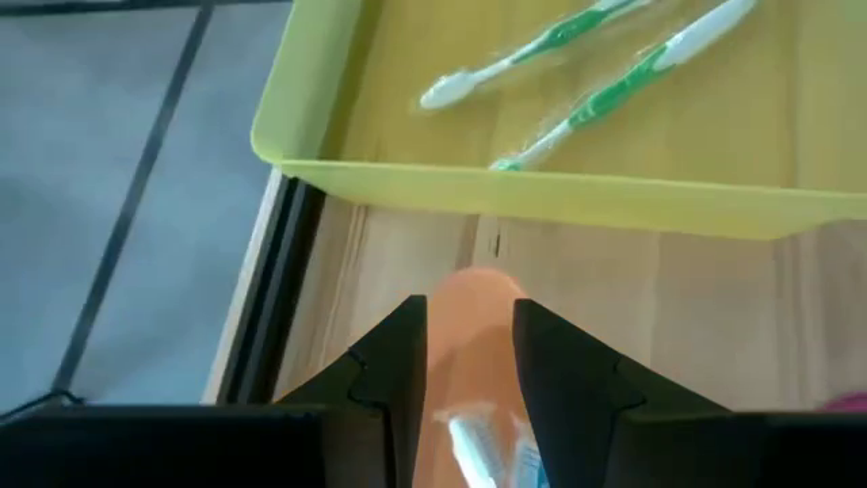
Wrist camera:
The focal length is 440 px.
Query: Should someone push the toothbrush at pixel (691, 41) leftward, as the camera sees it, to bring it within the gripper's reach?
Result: yes
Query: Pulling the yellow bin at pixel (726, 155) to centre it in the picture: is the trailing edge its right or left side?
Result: right
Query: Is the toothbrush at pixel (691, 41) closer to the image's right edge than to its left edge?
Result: yes
